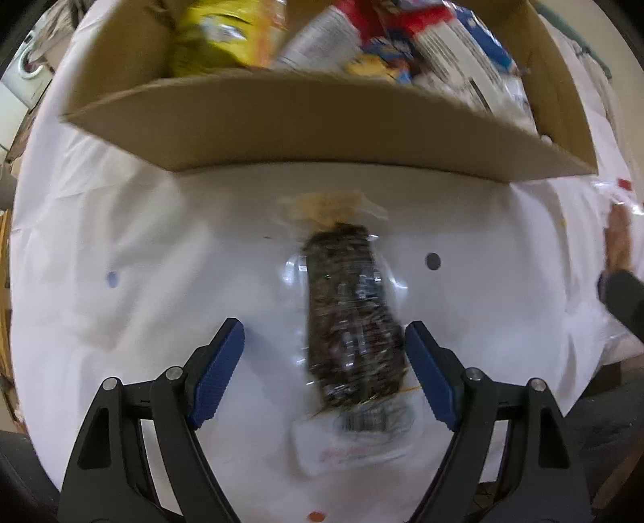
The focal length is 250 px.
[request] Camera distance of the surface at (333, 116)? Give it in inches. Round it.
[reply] 3 inches
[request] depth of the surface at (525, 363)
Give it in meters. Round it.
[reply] 0.12 meters
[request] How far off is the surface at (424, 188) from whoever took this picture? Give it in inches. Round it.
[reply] 6 inches
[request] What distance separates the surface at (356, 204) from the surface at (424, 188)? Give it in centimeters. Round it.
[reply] 5 centimeters
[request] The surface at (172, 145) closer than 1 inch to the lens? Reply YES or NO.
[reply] NO
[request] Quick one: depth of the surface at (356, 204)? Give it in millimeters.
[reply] 134 millimeters
